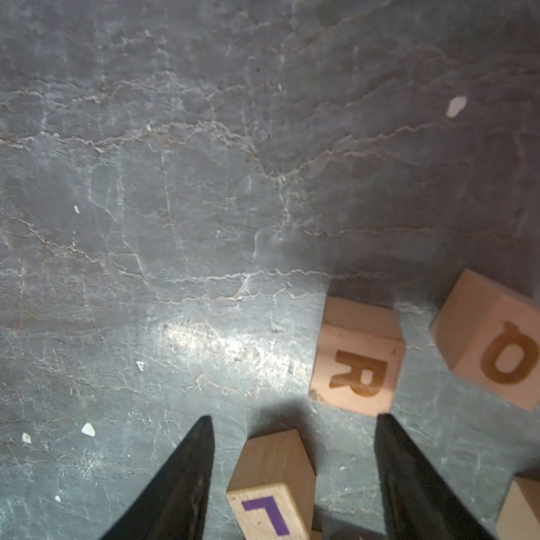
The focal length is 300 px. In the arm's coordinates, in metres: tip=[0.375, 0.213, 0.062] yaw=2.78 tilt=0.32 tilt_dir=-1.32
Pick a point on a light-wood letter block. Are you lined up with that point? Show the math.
Light-wood letter block: at (505, 345)
Spot straight below the gripper: (304, 395)
Offset right in the picture ≈ 0.066 m
Offset up in the picture ≈ 0.025 m
Picture right, in the arm's axes = (cos(yaw), sin(yaw)) = (cos(2.78), sin(2.78)) = (-0.935, 0.354)
Picture up, in the arm's axes = (-sin(yaw), cos(yaw)) = (-0.354, -0.935)
Move = offset right × picture right + offset up × picture up = 0.066 × (-0.935, 0.354) + 0.025 × (-0.354, -0.935) = (-0.071, 0.000) m
Goal = tip + move = (0.375, 0.213) + (-0.071, 0.000) = (0.304, 0.213) m
Distance to move = √((-0.071)² + 0.000²) = 0.071 m
Lined up (within 0.02 m)? 0.071 ≥ 0.02, so no
